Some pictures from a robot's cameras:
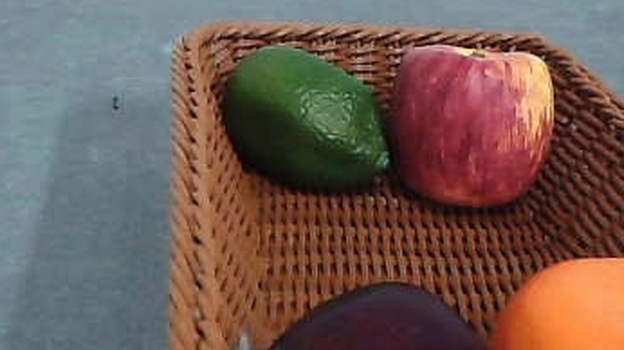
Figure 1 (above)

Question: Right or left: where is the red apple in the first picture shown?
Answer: right

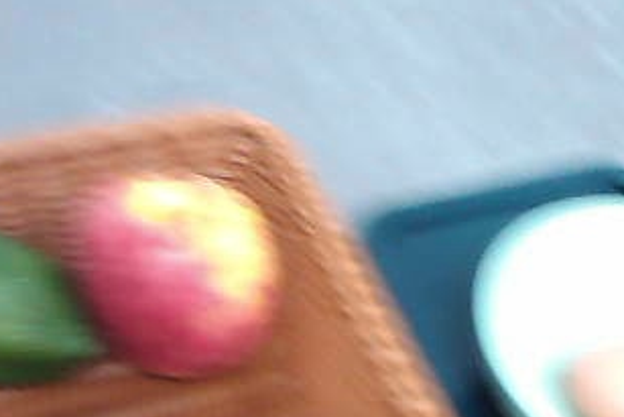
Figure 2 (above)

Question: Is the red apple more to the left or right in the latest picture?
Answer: left

